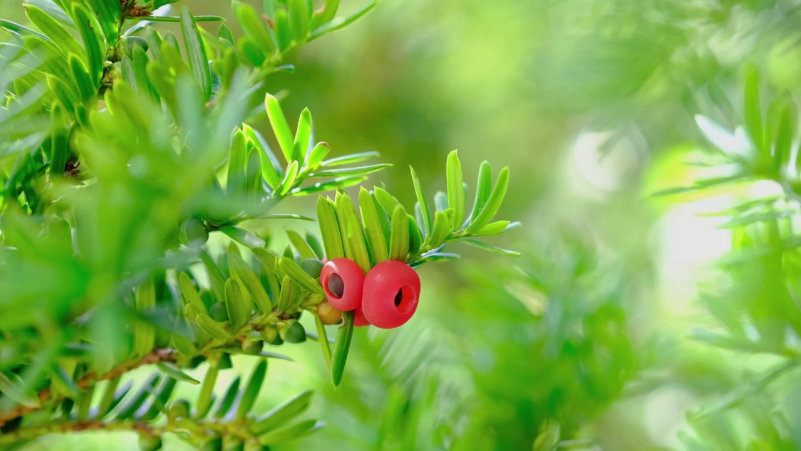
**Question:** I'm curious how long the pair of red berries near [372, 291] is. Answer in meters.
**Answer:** About 0.016 meters.

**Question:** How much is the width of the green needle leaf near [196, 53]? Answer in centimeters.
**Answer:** About 0.3 centimeters.

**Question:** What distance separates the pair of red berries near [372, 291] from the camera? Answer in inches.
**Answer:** About 5.1 inches.

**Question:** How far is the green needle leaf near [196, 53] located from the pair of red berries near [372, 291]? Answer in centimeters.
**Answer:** About 5.1 centimeters.

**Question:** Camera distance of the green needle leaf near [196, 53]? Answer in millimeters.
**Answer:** About 139 millimeters.

